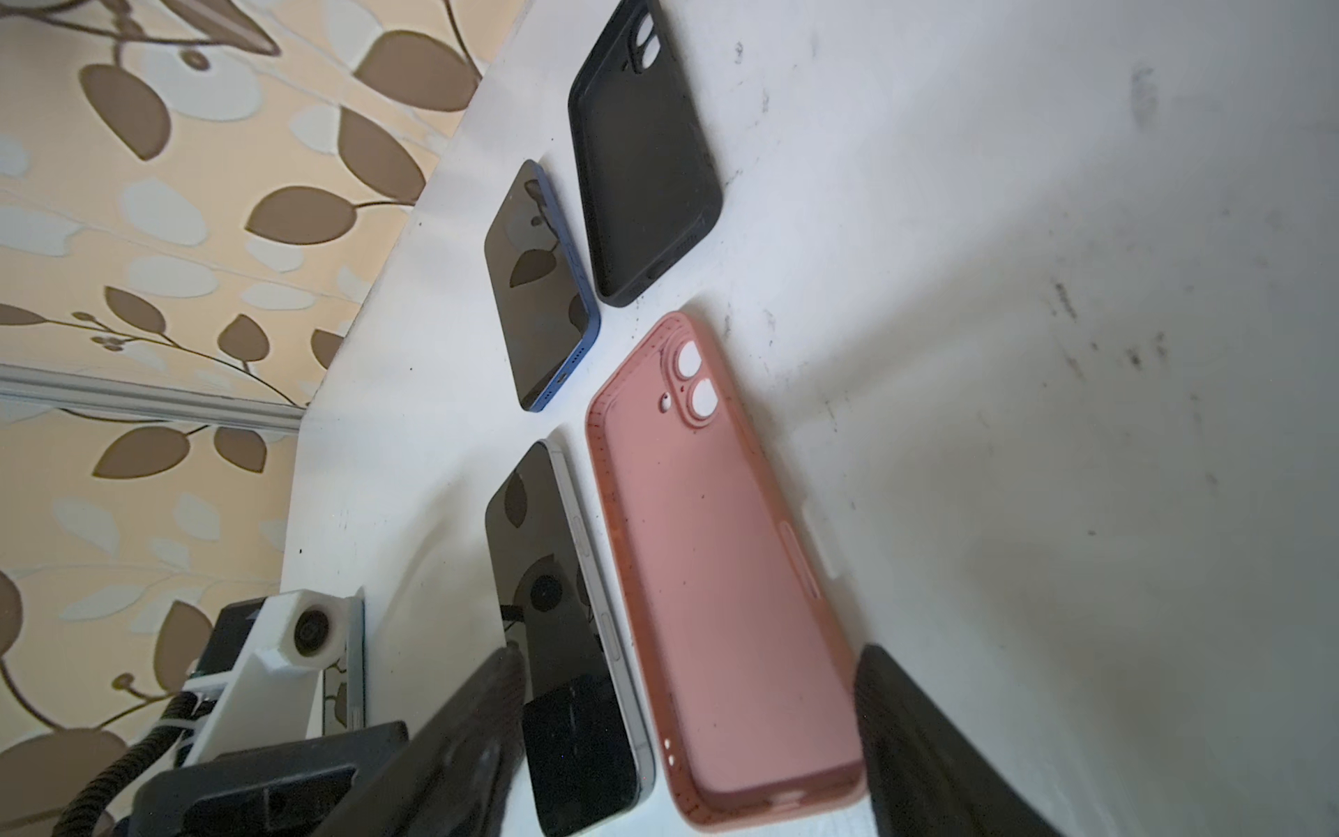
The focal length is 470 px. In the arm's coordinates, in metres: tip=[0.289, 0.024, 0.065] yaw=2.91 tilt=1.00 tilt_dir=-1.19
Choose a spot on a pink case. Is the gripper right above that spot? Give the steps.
Pink case: at (746, 658)
Where the gripper would land: (808, 639)
Gap right in the image: about -0.022 m
Gap up in the image: about -0.007 m
Image right, in the arm's axes = (cos(yaw), sin(yaw)) = (cos(2.91), sin(2.91)) = (-0.973, 0.230)
Image up, in the arm's axes = (-sin(yaw), cos(yaw)) = (-0.230, -0.973)
Move = gap right * image right + gap up * image up = -0.022 * (-0.973, 0.230) + (-0.007) * (-0.230, -0.973) = (0.023, 0.002) m
New position = tip + move = (0.289, 0.024) + (0.023, 0.002) = (0.312, 0.026) m
Distance to move = sqrt(0.023^2 + 0.002^2) = 0.023 m
Lined up (within 0.02 m)? 0.023 >= 0.02, so no
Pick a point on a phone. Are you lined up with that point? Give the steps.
Phone: at (541, 286)
Where the gripper would land: (808, 639)
Gap right in the image: about -0.144 m
Gap up in the image: about 0.158 m
Image right, in the arm's axes = (cos(yaw), sin(yaw)) = (cos(2.91), sin(2.91)) = (-0.973, 0.230)
Image up, in the arm's axes = (-sin(yaw), cos(yaw)) = (-0.230, -0.973)
Move = gap right * image right + gap up * image up = -0.144 * (-0.973, 0.230) + 0.158 * (-0.230, -0.973) = (0.104, -0.187) m
New position = tip + move = (0.289, 0.024) + (0.104, -0.187) = (0.393, -0.163) m
Distance to move = sqrt(0.104^2 + (-0.187)^2) = 0.214 m
Lined up (within 0.02 m)? 0.214 >= 0.02, so no
